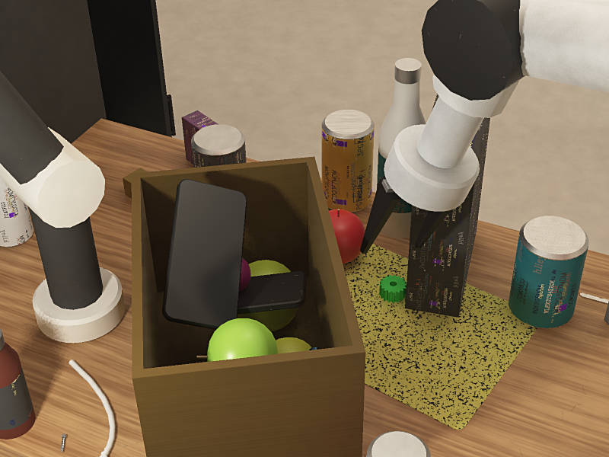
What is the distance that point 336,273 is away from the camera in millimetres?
922

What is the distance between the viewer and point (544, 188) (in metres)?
2.79

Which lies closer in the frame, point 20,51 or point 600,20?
point 600,20

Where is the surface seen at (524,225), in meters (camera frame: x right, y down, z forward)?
(0.242, -0.004, 1.072)

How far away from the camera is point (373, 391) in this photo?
1033mm

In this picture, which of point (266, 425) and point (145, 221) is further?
point (145, 221)

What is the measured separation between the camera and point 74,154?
0.98 m

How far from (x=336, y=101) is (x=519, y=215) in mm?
784

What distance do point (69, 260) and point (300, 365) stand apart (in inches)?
13.02

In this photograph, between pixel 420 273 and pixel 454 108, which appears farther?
pixel 420 273

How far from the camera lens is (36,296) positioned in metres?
1.10

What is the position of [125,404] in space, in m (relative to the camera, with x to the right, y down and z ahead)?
(-0.187, 0.184, 1.024)

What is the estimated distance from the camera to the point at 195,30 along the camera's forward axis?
358.0 centimetres

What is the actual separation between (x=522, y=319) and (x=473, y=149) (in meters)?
0.21

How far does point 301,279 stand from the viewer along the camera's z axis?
1.02 metres

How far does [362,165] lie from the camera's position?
1.23 m

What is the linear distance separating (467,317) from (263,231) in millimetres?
253
